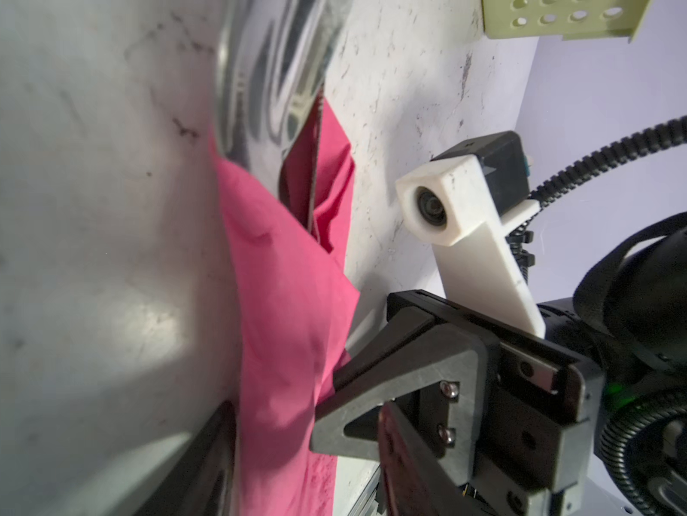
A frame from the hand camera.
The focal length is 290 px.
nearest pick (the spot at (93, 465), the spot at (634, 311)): The spot at (93, 465).
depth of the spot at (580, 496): 132mm.
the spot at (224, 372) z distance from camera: 88mm.
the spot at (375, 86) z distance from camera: 121mm.
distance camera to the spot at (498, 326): 151mm.
